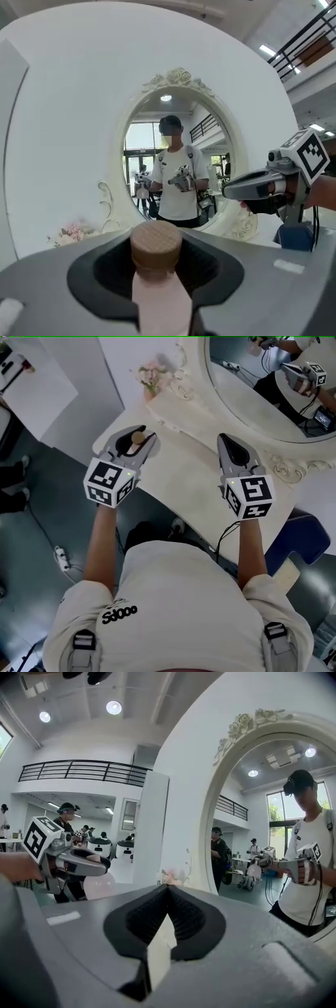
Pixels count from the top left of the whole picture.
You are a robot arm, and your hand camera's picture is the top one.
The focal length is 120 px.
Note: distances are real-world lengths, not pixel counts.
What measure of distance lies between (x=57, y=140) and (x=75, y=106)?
14.8 centimetres

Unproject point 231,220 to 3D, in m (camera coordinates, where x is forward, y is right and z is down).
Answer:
(0.456, 0.262, 0.208)

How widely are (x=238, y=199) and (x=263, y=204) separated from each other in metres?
0.07

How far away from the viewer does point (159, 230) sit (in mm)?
92

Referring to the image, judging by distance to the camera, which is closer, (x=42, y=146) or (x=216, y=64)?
(x=42, y=146)

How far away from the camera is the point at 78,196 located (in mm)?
346

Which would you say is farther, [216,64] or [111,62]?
[216,64]

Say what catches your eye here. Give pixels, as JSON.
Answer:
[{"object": "small bottle", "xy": [159, 311]}]

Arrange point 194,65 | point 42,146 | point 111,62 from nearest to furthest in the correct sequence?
point 42,146, point 111,62, point 194,65

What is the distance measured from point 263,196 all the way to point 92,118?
52.4cm

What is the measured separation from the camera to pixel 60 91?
0.36 metres

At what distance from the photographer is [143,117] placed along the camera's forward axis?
17.59 inches

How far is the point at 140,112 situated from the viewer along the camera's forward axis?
1.438 feet

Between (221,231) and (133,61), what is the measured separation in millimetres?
798

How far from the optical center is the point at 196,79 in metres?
0.45

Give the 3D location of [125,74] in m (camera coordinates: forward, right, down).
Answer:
(0.414, -0.162, -0.386)

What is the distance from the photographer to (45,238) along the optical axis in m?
0.31

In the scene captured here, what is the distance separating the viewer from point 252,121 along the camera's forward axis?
1.765ft
